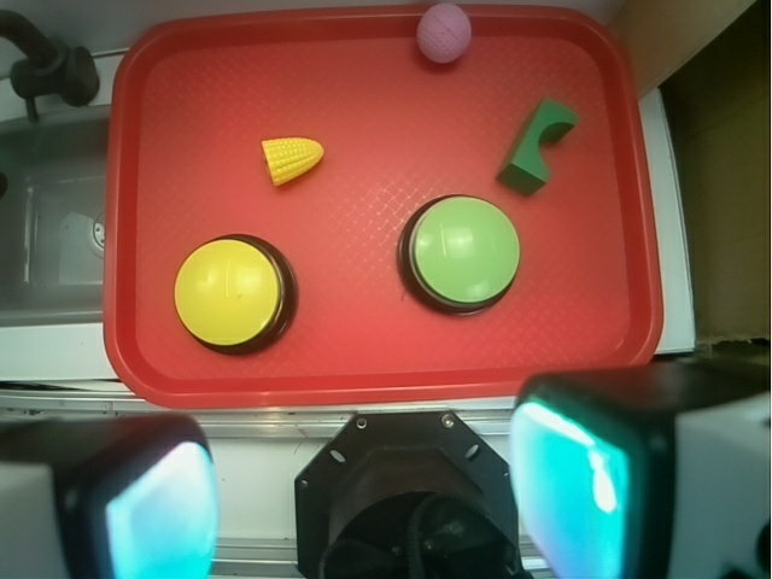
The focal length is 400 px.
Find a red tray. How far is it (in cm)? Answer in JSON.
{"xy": [134, 350], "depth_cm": 29.9}
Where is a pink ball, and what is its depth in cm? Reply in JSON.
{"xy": [443, 31], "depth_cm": 28.9}
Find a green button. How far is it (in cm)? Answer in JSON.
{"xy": [461, 253], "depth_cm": 27.9}
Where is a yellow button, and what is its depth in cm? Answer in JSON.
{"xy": [232, 293], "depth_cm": 26.6}
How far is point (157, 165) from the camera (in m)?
0.314
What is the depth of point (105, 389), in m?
0.306
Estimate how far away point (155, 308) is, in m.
0.305
